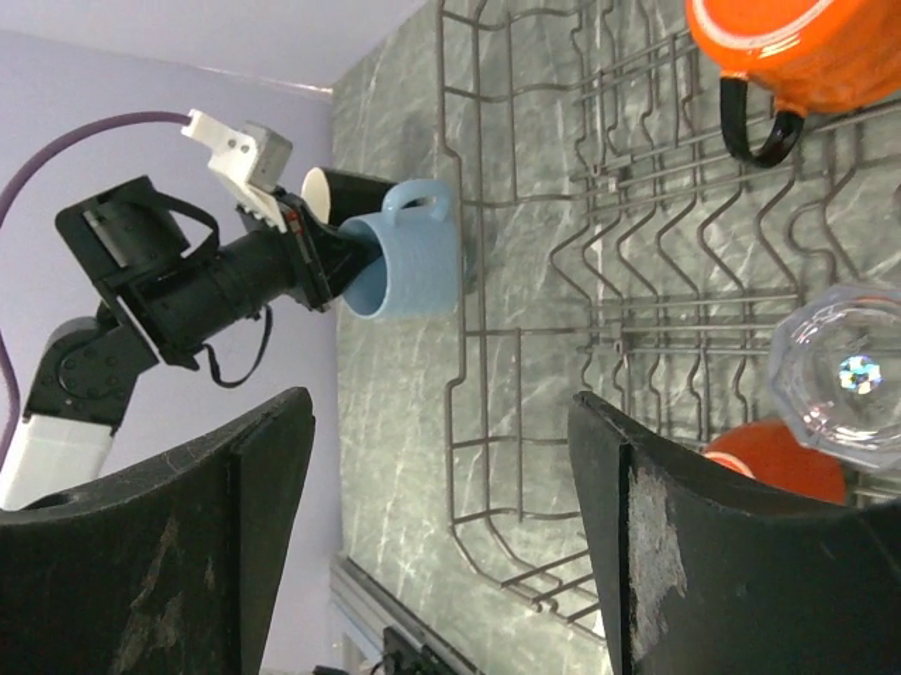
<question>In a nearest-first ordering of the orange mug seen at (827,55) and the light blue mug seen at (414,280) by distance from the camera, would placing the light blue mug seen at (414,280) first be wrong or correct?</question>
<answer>Wrong.</answer>
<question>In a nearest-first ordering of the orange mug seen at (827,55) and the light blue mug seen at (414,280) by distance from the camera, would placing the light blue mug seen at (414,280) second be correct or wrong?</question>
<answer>Correct.</answer>
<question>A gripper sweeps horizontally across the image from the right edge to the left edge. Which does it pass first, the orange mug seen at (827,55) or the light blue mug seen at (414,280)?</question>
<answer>The orange mug.</answer>
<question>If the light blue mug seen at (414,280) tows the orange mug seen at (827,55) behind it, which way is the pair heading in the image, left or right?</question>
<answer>Left.</answer>
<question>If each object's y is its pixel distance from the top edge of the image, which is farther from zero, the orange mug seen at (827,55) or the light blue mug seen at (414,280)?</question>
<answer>The light blue mug.</answer>
